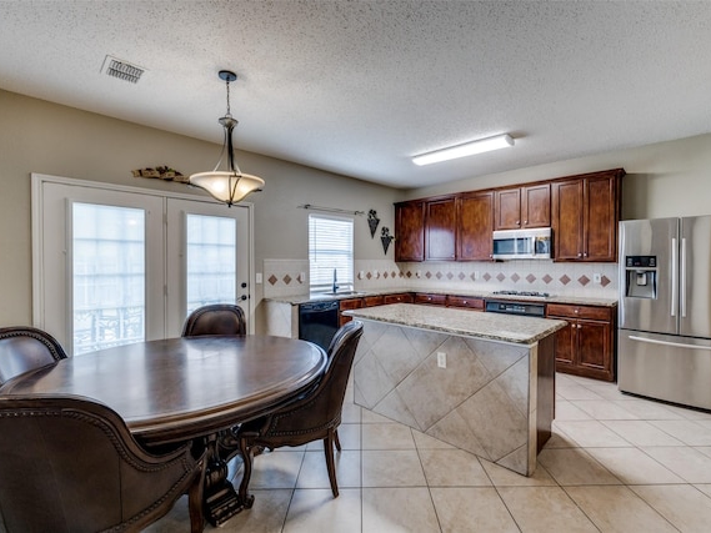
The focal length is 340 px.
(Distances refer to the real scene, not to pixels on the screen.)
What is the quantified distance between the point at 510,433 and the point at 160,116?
3781 millimetres

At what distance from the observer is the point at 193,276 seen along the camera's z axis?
3622 mm

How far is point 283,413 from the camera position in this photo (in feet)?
5.97

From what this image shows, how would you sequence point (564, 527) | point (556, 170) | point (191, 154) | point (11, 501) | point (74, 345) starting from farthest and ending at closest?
1. point (556, 170)
2. point (191, 154)
3. point (74, 345)
4. point (564, 527)
5. point (11, 501)

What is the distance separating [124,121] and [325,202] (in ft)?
8.12

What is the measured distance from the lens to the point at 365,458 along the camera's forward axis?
2.29 meters

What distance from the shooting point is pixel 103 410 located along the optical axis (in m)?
1.09

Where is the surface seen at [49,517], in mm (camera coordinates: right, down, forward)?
(-951, 783, 1093)

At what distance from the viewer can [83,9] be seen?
181 cm

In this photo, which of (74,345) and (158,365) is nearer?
(158,365)

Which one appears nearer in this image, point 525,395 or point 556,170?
point 525,395

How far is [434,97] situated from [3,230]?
3478mm

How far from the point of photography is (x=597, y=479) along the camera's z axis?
6.60 ft

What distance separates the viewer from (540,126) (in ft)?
10.5

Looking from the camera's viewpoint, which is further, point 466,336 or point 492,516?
point 466,336

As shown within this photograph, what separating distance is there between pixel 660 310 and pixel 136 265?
4.90 meters

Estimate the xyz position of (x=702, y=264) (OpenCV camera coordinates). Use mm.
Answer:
(3012, -21, 2853)

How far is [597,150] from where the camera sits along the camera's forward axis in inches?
153

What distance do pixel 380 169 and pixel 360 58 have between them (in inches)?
102

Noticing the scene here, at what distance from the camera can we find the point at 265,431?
1807mm

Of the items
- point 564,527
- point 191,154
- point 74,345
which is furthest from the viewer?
point 191,154

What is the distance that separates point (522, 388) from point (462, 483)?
670 mm

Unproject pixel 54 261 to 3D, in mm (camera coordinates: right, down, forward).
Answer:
(-2450, -40, 2862)
